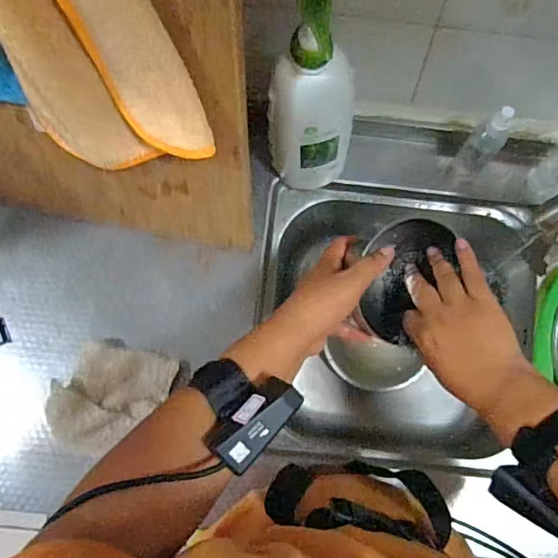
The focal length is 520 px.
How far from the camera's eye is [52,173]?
63.1 cm

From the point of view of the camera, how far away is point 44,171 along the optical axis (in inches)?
24.67

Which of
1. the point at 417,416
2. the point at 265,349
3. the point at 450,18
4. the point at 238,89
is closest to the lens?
the point at 265,349

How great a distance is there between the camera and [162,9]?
42.3cm

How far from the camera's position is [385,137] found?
0.689 m

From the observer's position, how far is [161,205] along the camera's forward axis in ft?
2.069

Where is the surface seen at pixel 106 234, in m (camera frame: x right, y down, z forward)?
(-0.213, -0.052, 0.684)

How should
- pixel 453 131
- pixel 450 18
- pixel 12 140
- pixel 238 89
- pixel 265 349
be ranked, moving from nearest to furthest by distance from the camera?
pixel 265 349 → pixel 238 89 → pixel 450 18 → pixel 12 140 → pixel 453 131

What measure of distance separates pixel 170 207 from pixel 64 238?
0.503 feet

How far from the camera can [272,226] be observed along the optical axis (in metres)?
0.698

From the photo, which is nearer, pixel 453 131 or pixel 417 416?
pixel 453 131

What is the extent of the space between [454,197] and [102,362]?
506 mm

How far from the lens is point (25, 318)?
26.49 inches

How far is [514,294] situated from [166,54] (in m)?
0.576

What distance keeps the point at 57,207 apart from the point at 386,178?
42.4 centimetres

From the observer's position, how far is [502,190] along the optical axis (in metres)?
0.691

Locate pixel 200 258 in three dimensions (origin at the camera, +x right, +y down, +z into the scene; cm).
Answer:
(-9.7, -2.2, 67.8)

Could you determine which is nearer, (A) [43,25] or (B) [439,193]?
(A) [43,25]

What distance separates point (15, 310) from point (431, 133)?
573 millimetres

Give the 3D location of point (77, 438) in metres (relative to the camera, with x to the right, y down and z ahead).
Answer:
(-0.231, 0.188, 0.610)

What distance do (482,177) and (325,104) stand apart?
28.7cm

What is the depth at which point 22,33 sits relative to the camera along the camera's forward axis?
0.419 metres

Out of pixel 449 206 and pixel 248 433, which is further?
pixel 449 206
